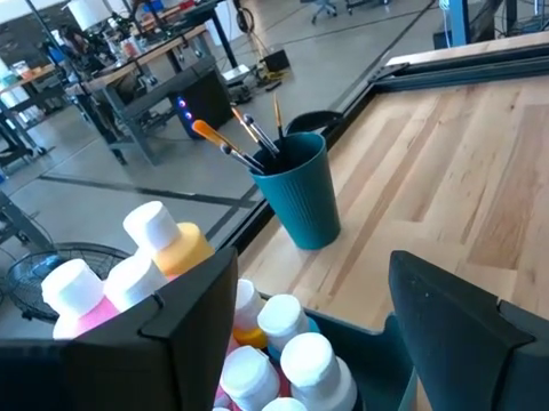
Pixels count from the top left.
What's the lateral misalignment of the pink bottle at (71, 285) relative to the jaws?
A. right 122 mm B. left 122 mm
B. left 122 mm
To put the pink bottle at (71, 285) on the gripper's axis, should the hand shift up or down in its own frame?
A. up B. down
B. down
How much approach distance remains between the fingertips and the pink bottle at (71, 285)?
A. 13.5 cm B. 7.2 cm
B. 7.2 cm
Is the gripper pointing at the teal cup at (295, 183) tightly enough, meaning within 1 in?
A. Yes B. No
B. No
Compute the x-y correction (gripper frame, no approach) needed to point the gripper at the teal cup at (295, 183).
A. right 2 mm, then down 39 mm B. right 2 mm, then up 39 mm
A. right 2 mm, then down 39 mm
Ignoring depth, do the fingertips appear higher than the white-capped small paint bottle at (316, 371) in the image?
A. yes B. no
A. yes
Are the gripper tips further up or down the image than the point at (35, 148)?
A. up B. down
B. down
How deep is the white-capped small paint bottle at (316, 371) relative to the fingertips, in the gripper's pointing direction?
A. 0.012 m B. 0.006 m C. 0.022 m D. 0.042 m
D. 0.042 m
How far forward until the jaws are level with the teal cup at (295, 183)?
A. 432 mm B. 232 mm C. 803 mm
B. 232 mm
